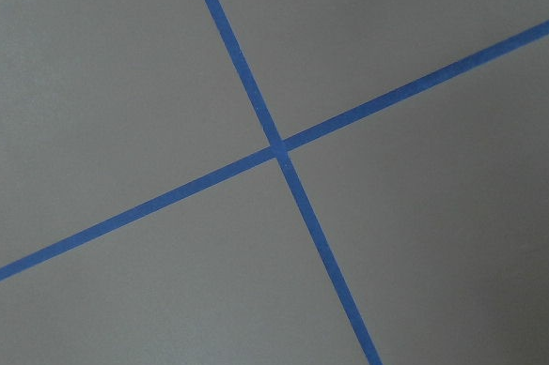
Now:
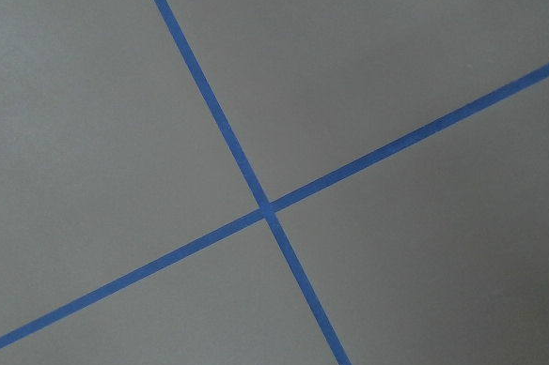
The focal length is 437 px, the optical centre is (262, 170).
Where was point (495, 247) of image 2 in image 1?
[529, 198]
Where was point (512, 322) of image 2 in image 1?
[540, 280]
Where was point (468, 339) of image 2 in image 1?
[491, 297]
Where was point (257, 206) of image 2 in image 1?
[267, 144]
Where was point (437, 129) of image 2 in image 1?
[476, 64]
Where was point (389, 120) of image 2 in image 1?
[423, 51]
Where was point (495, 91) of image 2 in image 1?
[544, 23]
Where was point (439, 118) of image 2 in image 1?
[479, 52]
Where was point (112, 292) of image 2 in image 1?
[100, 234]
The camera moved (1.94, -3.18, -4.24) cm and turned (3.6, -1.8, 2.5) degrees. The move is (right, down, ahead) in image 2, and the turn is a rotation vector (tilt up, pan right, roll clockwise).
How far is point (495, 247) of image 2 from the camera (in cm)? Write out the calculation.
Match in image 1: (529, 198)
Lens distortion: small
Corrected for the turn = (529, 198) rotated by (-3.6, 1.8, -2.5) degrees = (551, 214)
Disparity in x = 551 - 495 = 56 px
Pixels from centre = 551 - 262 = 289 px
Depth = (focal length * move right - pixels from centre * move ahead) / disparity = (437 * 1.94 - 289 * (-4.24)) / 56 = (847.78 - (-1225.36)) / 56 = 2073.14 / 56 = 37.0 cm
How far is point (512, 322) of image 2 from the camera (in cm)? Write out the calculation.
Match in image 1: (540, 280)
Lens distortion: small
Corrected for the turn = (540, 280) rotated by (-3.6, 1.8, -2.5) degrees = (570, 299)
Disparity in x = 570 - 512 = 58 px
Pixels from centre = 570 - 262 = 308 px
Depth = (focal length * move right - pixels from centre * move ahead) / disparity = (437 * 1.94 - 308 * (-4.24)) / 58 = (847.78 - (-1305.92)) / 58 = 2153.7 / 58 = 37.1 cm
